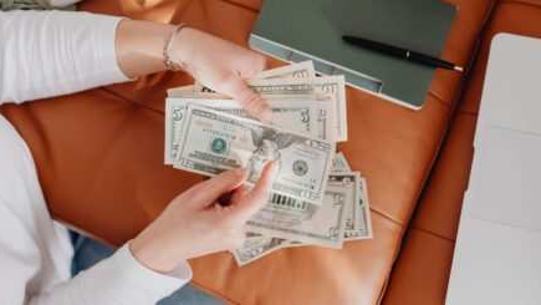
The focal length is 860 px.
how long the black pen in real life Roughly 13 cm.
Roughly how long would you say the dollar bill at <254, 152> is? Roughly 16 cm.
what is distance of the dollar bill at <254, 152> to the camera Roughly 91 cm.
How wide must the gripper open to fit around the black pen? Roughly 1 cm.
